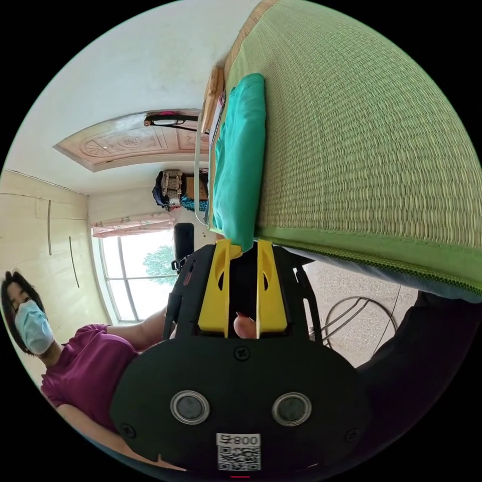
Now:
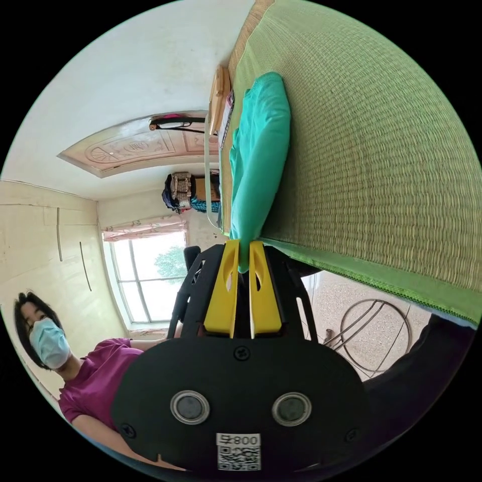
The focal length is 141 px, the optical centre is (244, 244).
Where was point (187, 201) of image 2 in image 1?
[177, 199]
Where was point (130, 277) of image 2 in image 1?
[118, 275]
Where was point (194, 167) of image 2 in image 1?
[185, 165]
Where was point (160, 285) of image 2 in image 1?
[149, 284]
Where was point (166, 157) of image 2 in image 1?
[159, 154]
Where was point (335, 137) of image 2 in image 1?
[298, 126]
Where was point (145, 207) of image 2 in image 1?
[136, 204]
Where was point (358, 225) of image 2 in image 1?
[315, 198]
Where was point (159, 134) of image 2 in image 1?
[153, 131]
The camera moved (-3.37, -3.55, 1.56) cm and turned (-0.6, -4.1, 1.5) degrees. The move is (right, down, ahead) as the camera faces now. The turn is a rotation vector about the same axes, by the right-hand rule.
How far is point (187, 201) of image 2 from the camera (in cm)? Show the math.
In image 1: (177, 199)
Lens distortion: too large to triangulate
Depth by eye ~ 238.2 cm
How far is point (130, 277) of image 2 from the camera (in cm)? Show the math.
In image 1: (118, 275)
Lens distortion: too large to triangulate
Depth by eye ~ 328.9 cm
